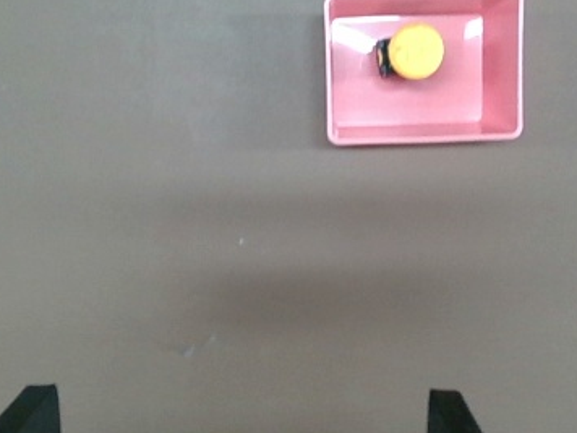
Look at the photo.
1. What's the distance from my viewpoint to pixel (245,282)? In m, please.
0.547
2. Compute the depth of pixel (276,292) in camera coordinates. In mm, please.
548
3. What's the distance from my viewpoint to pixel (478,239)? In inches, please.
21.3
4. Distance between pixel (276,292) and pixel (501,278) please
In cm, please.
19.6
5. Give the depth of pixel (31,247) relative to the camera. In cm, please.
54.0
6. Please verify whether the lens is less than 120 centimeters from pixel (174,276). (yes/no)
Yes.
